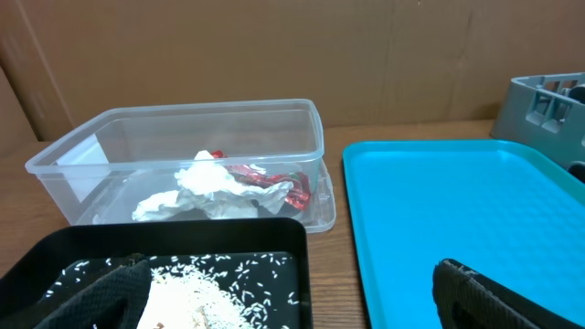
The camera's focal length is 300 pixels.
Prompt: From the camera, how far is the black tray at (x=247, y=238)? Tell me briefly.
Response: Looks like 31.6 cm.

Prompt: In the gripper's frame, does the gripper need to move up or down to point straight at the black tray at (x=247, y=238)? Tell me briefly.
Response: The gripper should go down.

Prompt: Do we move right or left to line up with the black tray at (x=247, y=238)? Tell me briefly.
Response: It's left for the black tray at (x=247, y=238).

